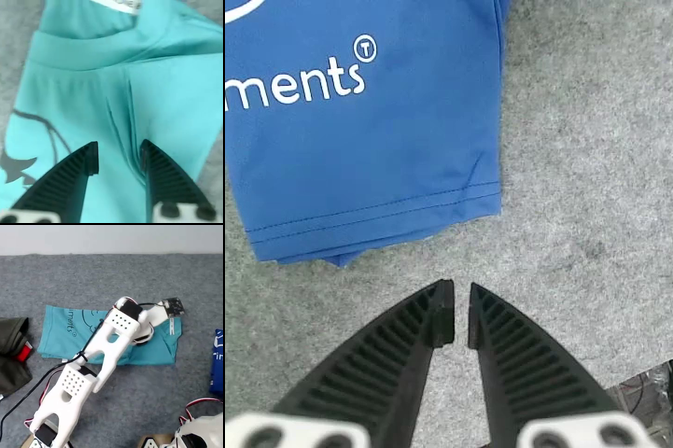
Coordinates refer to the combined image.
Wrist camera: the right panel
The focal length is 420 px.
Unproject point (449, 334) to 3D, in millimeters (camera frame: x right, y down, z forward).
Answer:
(0, 33, 126)

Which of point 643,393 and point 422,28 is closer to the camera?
point 422,28

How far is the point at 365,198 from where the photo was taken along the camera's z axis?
0.224 meters

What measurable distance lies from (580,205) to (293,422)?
8.63 inches

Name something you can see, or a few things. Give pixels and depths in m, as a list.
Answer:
- blue shirt [353,123]: 0.216 m

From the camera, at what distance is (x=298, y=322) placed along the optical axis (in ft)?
0.856

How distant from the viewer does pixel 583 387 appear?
0.281 feet

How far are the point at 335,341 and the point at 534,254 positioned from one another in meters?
0.134

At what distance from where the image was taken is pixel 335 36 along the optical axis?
207 millimetres

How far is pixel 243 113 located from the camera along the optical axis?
0.209 m

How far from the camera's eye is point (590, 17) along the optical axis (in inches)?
9.19

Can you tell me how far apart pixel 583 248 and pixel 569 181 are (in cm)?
4.5

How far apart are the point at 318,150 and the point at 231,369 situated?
14.7cm

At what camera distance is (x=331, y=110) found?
214 mm

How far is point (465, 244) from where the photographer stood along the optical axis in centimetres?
25.9

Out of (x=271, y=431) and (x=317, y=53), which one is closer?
(x=271, y=431)

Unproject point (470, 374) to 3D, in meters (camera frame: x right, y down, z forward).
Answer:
(0.015, 0.100, 0.280)

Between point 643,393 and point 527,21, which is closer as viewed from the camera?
point 527,21
